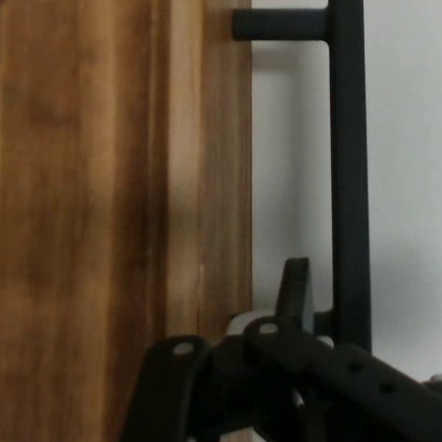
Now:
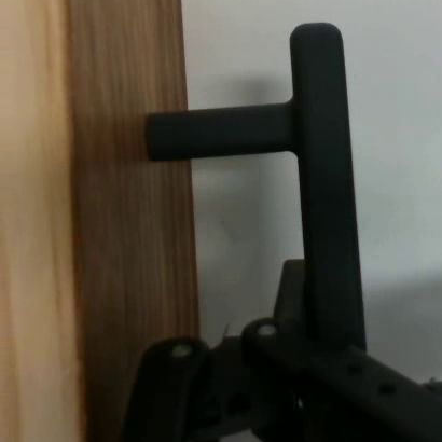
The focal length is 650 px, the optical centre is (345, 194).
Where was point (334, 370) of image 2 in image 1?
on the gripper
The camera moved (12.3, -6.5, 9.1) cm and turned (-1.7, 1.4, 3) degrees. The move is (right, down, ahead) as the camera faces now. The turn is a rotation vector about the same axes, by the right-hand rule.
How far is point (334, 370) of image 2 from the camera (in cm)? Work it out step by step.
Same point in image 1: it moves with the camera, so can't triangulate
Depth by eye: about 11.5 cm
